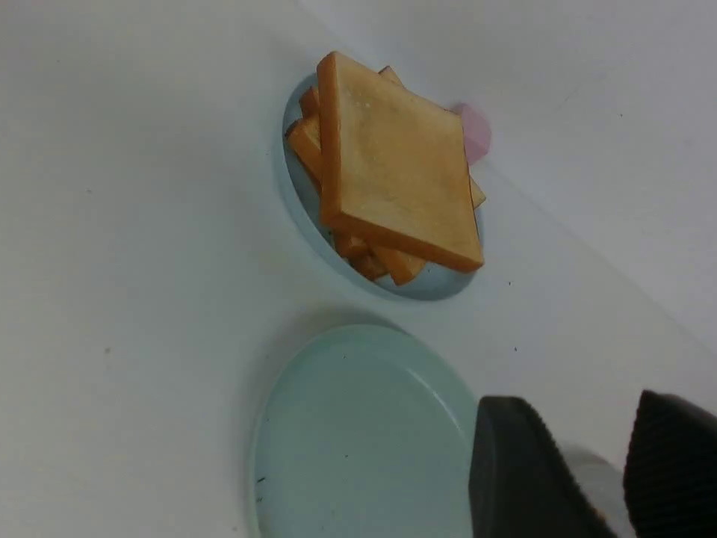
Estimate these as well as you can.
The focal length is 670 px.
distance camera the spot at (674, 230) 63.5 centimeters
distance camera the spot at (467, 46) 53.5 centimeters
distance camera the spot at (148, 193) 36.7 centimeters
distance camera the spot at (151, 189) 37.0 centimeters
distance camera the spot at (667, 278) 68.4 centimeters
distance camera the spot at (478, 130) 56.6 centimeters
